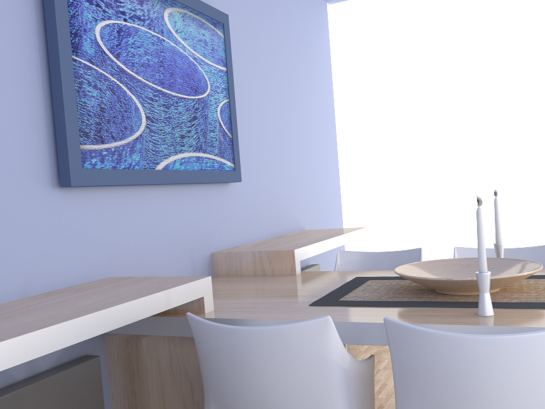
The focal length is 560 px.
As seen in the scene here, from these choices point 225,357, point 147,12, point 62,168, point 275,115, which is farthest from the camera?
point 275,115

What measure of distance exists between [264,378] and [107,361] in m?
0.91

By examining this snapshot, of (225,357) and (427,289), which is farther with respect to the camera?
(427,289)

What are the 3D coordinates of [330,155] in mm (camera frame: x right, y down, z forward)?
(479, -401, 4665)

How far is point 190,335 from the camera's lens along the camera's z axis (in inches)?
74.8

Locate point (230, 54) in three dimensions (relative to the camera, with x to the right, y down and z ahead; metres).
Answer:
(-0.23, -0.80, 3.05)

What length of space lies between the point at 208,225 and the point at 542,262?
5.22 feet

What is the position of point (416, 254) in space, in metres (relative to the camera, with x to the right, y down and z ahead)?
(0.71, 0.25, 2.80)

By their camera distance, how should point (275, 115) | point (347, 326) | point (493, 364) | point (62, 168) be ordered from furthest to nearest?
1. point (275, 115)
2. point (62, 168)
3. point (347, 326)
4. point (493, 364)

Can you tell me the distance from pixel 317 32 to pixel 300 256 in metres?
2.46

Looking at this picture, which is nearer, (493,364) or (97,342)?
(493,364)

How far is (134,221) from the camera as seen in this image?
2.34 m

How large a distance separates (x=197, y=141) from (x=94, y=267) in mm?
849

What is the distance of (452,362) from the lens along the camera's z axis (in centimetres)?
126

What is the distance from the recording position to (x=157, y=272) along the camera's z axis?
96.8 inches

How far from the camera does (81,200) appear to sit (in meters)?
2.08

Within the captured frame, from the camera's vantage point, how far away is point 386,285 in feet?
7.25

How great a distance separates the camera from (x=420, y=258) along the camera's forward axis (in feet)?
9.10

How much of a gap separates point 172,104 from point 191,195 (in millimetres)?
461

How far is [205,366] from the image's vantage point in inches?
62.9

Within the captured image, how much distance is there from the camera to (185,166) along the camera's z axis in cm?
259

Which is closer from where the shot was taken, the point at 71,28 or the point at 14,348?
the point at 14,348

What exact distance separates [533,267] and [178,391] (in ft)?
4.33
